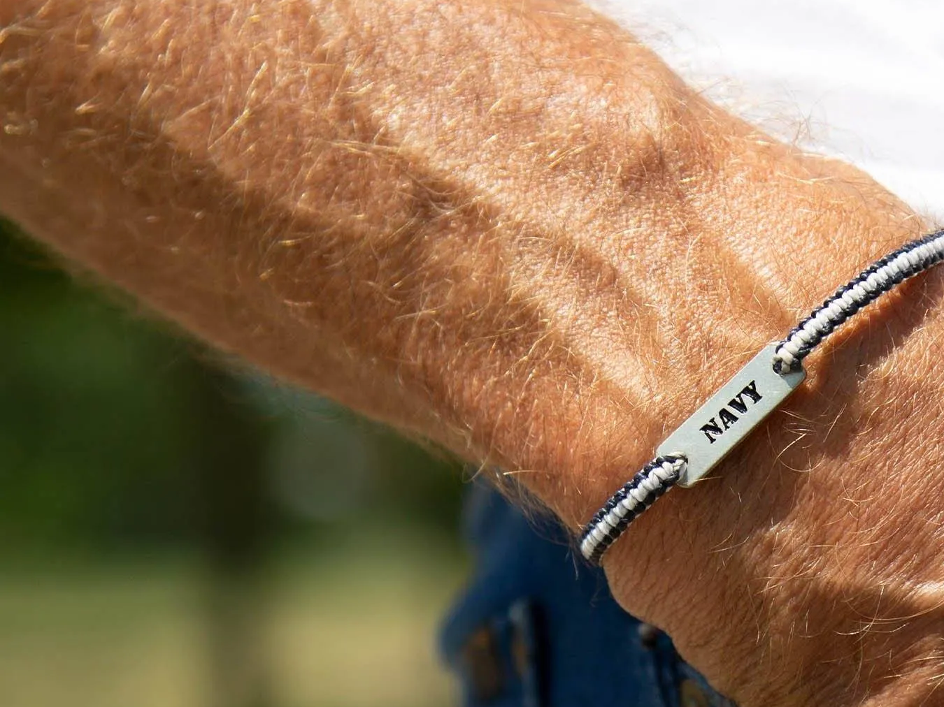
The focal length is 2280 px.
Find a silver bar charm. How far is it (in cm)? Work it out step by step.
Location: (730, 414)
Edge pixels: (680, 476), (798, 367)
Size in the image = sqrt((798 - 680)^2 + (476 - 367)^2) = 161 px
Real size ≈ 2.4 cm
Depth = focal length * real size / size in the image = 2280 * 2.4 / 161 = 34.0 cm
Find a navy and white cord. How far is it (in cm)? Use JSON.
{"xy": [754, 393], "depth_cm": 33.3}
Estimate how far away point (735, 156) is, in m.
0.35
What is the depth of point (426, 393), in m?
0.35
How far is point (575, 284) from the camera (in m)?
0.34
